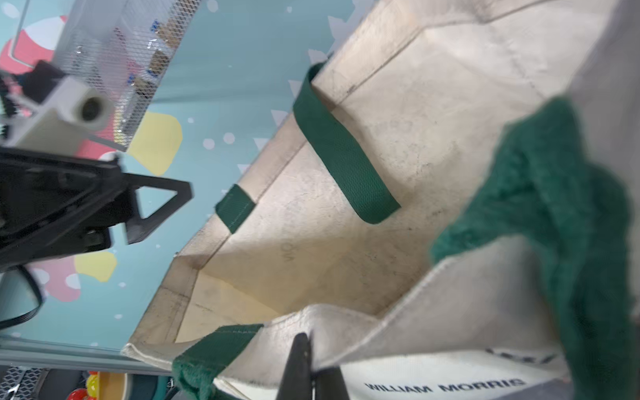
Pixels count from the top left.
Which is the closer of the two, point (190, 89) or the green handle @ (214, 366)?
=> the green handle @ (214, 366)
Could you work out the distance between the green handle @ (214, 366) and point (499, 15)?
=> about 17.7 centimeters
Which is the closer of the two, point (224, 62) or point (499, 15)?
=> point (499, 15)
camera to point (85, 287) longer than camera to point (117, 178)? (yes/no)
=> yes
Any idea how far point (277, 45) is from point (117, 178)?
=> about 37.6 centimeters
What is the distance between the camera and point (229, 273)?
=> about 26.1 centimeters
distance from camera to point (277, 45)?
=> about 46.9 centimeters
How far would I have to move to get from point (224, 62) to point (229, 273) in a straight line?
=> about 35.3 centimeters
